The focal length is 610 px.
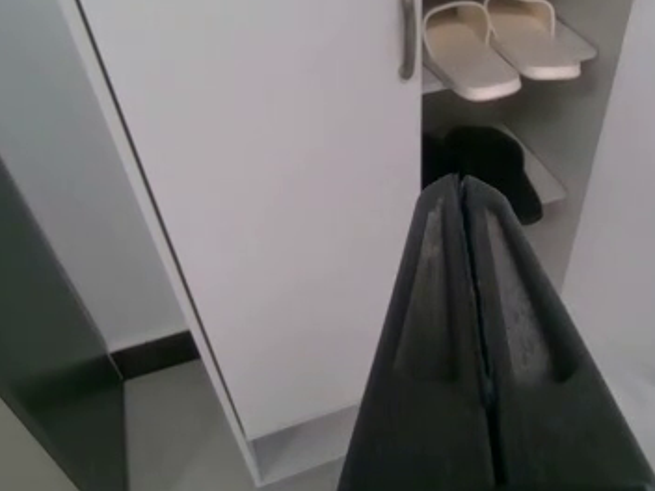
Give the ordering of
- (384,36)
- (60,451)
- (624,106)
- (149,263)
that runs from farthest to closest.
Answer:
1. (149,263)
2. (60,451)
3. (624,106)
4. (384,36)

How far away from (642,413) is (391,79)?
0.656m

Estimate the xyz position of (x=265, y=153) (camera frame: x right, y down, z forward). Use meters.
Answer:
(-0.047, -0.072, 0.483)

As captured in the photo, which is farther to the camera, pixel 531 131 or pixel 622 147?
pixel 531 131

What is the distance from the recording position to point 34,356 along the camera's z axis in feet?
2.206

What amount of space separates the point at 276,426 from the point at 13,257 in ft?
1.121

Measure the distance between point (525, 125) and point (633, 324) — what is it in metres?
0.279

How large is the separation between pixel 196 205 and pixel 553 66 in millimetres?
331

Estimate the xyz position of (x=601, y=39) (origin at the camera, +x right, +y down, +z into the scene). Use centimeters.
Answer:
(26.2, -19.7, 54.4)

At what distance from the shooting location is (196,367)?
973mm

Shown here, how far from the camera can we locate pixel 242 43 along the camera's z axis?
42.2 centimetres

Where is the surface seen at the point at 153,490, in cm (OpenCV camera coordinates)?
(-22.5, 32.3, 85.1)

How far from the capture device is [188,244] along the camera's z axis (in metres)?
0.522

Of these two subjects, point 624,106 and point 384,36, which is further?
point 624,106

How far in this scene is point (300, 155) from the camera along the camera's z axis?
1.616 feet

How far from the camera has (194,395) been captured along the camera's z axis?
94.0 cm

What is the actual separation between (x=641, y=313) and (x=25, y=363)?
2.150 feet

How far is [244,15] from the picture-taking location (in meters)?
0.411

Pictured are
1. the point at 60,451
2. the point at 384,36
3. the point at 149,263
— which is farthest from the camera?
the point at 149,263

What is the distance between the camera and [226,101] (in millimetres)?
446

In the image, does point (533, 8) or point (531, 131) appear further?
point (531, 131)

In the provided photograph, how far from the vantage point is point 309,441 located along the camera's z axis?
860 mm

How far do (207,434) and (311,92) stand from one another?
599 millimetres
